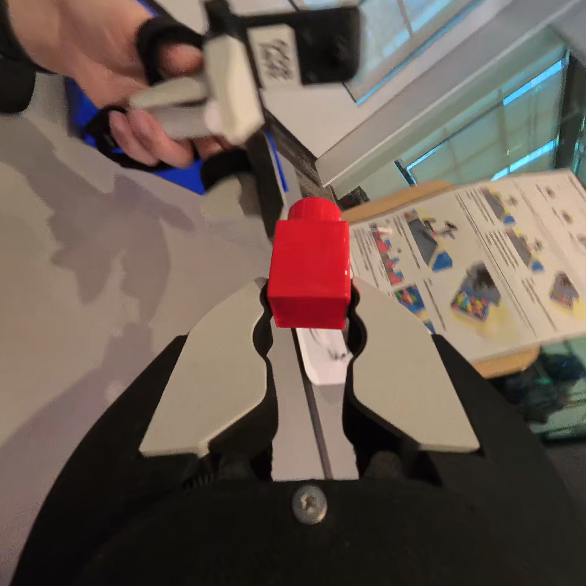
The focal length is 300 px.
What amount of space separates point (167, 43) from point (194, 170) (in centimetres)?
30.5

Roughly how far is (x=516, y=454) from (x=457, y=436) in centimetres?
1.1

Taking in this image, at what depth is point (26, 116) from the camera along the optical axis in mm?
348

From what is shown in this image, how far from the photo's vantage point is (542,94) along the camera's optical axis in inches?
138.40

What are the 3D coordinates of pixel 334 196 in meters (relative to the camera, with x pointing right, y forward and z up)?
(0.550, 3.791, 1.244)

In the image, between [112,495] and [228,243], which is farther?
[228,243]

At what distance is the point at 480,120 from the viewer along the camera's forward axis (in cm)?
370.2

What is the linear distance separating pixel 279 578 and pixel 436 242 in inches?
19.77

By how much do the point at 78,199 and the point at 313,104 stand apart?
10.908ft

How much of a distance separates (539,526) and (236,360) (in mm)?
73

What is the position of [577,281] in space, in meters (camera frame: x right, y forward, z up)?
(0.413, 0.400, 0.017)

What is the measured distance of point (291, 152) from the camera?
10.534 feet

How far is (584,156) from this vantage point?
355.1 cm

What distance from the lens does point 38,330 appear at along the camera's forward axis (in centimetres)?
27.1

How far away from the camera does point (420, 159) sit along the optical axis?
4131 millimetres

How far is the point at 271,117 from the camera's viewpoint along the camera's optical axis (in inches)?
120.58

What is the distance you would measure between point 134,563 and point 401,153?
12.822 ft

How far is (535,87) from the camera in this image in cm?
342.6

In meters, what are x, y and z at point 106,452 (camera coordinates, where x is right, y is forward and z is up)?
(-0.038, 0.064, -0.033)
